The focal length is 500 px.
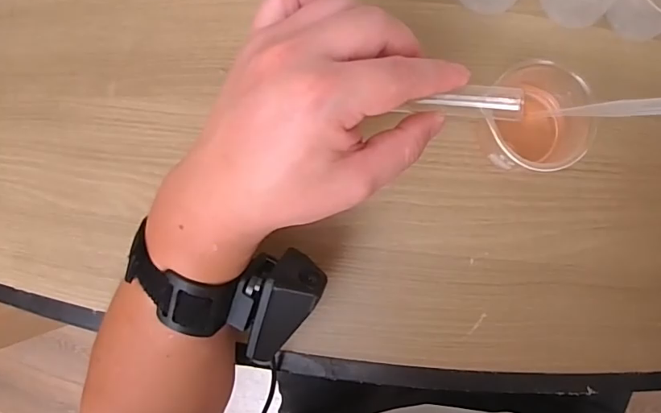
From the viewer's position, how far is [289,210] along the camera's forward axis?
21.8 cm

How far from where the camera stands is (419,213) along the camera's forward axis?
30.6cm

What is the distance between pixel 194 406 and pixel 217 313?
7.7cm

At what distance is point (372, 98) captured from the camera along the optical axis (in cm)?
19.4

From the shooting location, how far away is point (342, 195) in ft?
0.71

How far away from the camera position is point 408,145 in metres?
0.22

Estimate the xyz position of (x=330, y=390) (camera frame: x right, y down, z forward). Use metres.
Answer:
(-0.006, 0.184, 0.475)

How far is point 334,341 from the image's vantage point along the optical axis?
0.31m

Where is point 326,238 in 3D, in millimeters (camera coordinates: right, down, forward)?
(-3, 20, 315)

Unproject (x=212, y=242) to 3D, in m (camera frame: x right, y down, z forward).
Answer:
(-0.055, 0.016, 0.223)

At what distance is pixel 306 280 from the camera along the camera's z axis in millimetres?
250

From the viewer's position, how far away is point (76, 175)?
0.34 m

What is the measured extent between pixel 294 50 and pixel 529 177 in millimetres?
180

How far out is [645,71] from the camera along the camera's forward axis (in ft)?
0.91
